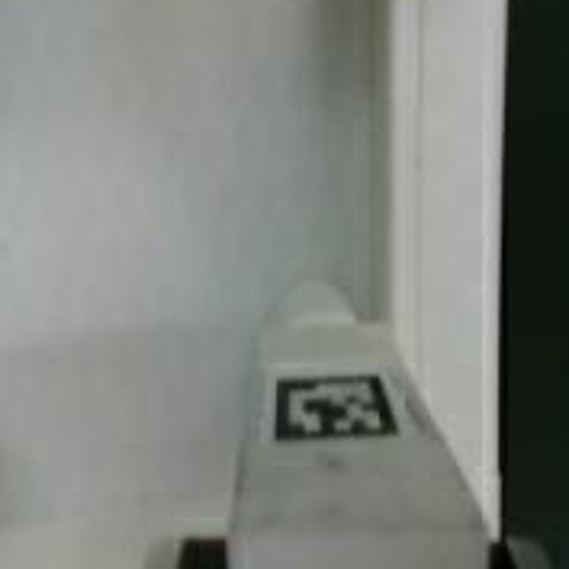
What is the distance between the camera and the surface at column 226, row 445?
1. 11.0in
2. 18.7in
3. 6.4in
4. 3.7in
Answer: 3
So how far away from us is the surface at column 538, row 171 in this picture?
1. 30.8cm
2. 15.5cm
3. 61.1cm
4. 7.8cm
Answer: 2
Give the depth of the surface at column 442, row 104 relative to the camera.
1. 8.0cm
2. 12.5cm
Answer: 2
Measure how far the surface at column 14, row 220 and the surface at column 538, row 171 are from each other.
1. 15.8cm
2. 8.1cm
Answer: 1
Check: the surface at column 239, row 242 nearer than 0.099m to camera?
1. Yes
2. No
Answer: 2
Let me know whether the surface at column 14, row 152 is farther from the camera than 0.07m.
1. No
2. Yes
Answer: 2
